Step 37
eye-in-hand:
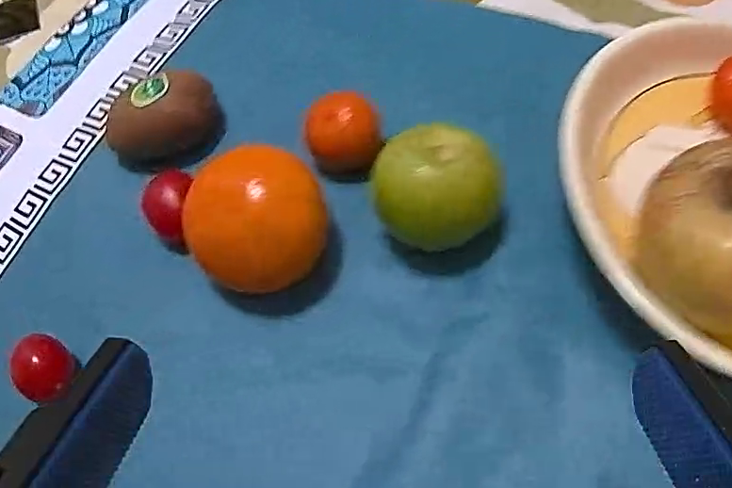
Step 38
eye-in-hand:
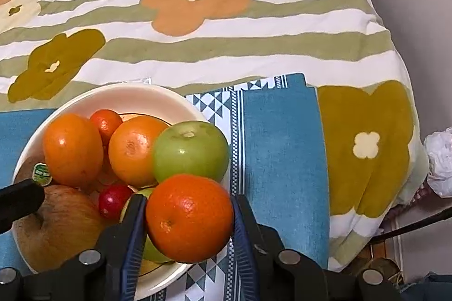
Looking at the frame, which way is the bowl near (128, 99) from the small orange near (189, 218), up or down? Up.
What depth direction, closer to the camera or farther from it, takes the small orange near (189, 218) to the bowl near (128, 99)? Farther.
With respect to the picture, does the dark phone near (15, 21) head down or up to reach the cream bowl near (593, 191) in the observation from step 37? Down.
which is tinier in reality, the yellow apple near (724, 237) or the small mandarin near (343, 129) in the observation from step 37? The small mandarin.
